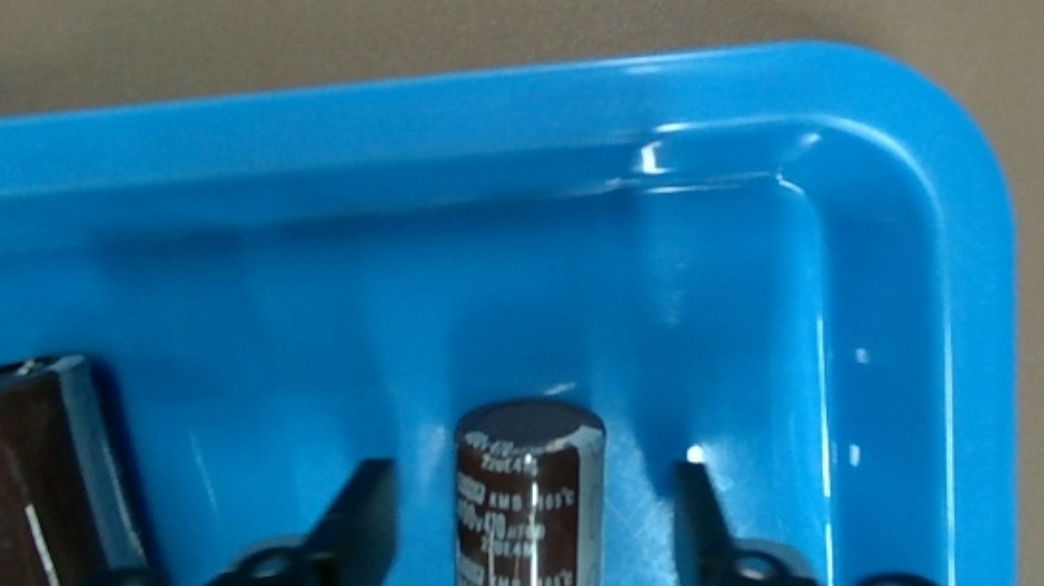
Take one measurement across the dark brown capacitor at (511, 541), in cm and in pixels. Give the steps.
Physical span ≈ 2.8 cm
Edge pixels: (455, 541), (602, 541)
Apparent span = 602 - 455 = 147 px
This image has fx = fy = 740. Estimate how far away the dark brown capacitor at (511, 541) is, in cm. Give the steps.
Distance = focal length * physical span / apparent span = 740 * 2.8 / 147 = 14.1 cm
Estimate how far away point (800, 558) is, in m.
0.151
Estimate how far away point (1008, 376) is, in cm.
12.8
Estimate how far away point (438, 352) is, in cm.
15.8
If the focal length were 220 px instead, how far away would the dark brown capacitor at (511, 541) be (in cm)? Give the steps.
Distance = focal length * physical span / apparent span = 220 * 2.8 / 147 = 4.2 cm
